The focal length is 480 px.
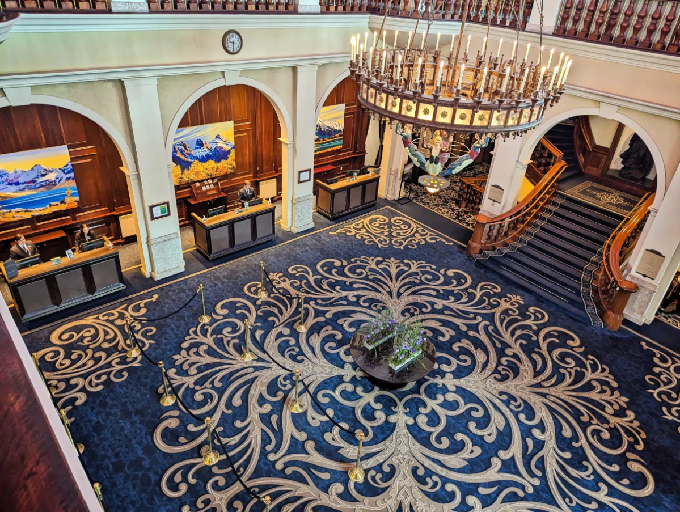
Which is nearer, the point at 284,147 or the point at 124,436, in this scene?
the point at 124,436

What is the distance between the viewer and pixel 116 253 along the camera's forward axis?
9.38 m

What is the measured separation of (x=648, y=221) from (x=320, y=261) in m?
6.80

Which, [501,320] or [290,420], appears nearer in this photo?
[290,420]

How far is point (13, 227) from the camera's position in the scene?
962 cm

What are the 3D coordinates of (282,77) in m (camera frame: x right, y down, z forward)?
(-1.25, -3.87, 10.41)

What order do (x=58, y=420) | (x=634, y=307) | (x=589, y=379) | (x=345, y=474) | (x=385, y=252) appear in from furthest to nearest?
(x=385, y=252) > (x=634, y=307) > (x=589, y=379) > (x=345, y=474) > (x=58, y=420)

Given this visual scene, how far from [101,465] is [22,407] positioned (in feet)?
19.9

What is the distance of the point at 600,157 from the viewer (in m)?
13.5

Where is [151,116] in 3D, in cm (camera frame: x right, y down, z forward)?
(-342, -253, 871)

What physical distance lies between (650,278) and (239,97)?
9904 millimetres

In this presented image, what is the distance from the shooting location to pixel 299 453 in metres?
6.75

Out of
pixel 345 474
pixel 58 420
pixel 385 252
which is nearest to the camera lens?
pixel 58 420

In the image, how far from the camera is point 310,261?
1107cm

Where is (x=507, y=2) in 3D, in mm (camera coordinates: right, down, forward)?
(3532, -5353, 10141)

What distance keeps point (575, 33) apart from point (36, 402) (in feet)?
35.4

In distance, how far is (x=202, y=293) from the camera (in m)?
8.66

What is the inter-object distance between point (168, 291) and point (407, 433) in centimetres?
554

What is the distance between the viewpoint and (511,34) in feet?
33.4

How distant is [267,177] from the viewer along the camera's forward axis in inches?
519

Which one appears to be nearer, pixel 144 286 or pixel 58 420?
pixel 58 420

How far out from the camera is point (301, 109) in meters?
10.9

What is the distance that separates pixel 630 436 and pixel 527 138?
21.1 feet
